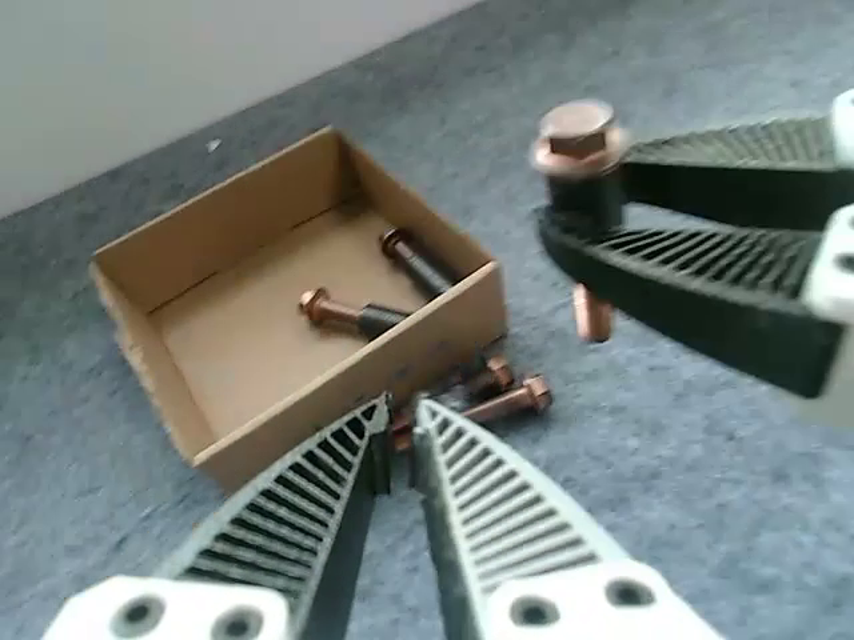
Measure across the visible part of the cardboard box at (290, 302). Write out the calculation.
Real size ≈ 15.5 cm
Endpoints: (142, 383), (444, 220)
Size in pixels = √((444 − 142)² + (383 − 220)²) = 343 px
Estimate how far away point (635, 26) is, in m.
0.447
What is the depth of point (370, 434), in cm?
11.8
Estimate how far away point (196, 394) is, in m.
0.311
